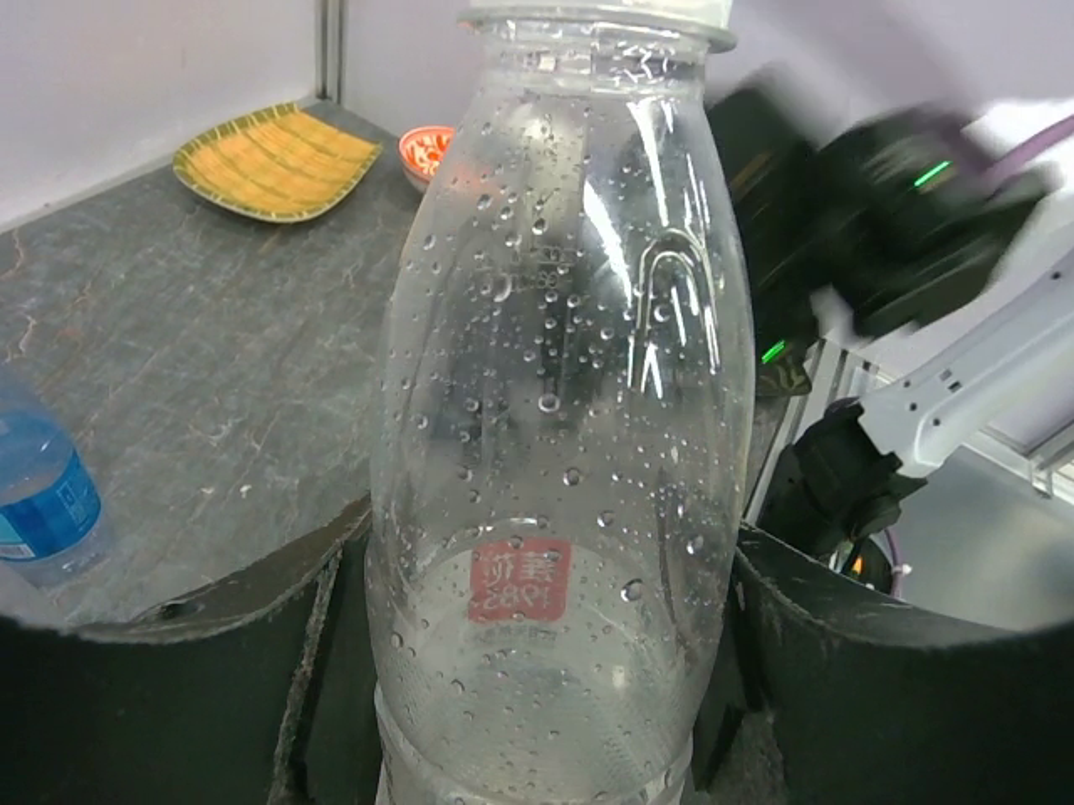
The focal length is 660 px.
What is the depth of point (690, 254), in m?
0.076
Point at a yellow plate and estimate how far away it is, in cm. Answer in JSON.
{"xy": [277, 166], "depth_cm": 73.5}
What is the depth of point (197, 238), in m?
0.645
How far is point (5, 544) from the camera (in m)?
0.365
